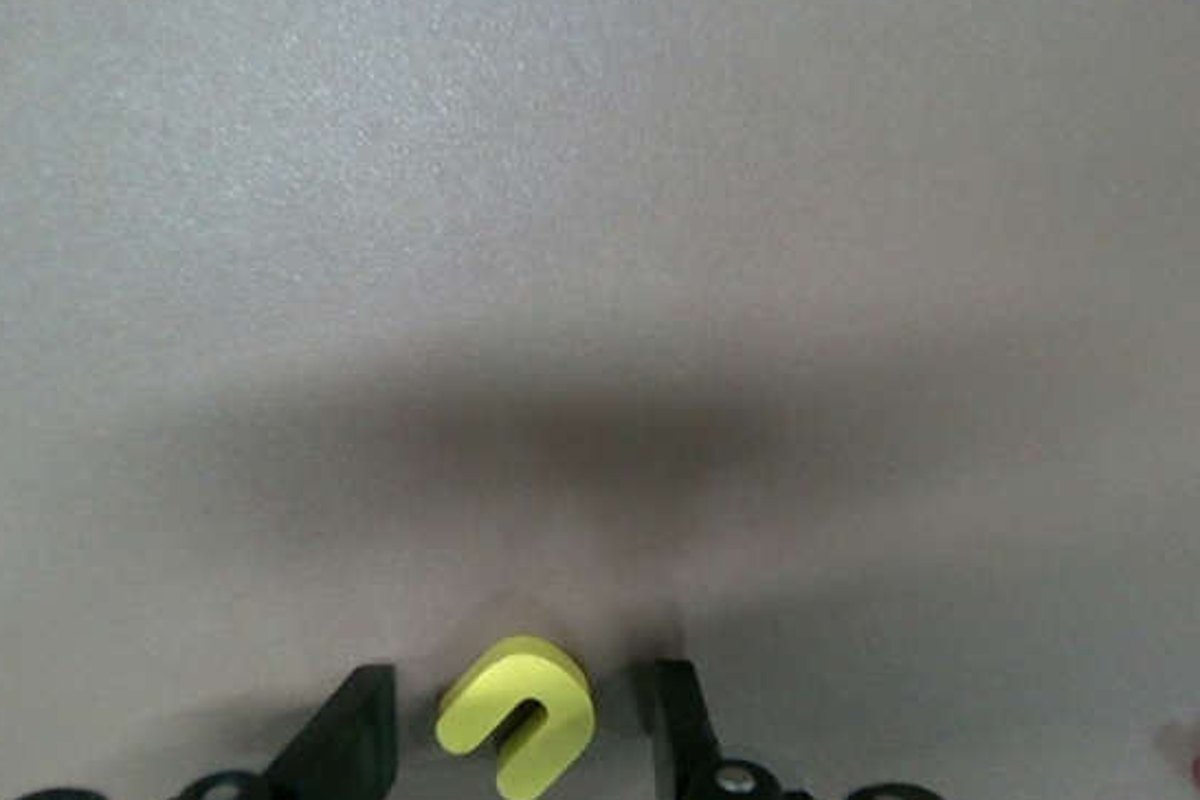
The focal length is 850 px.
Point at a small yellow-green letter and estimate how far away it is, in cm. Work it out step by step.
Location: (517, 715)
Endpoints: (470, 668), (572, 762)
Size in the image = √((572 - 470)² + (762 - 668)²) = 139 px
Actual size ≈ 2.5 cm
Depth = focal length × actual size / size in the image = 850 × 2.5 / 139 = 15.3 cm
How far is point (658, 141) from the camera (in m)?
0.143
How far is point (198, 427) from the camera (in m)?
0.142
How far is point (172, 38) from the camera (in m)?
0.134
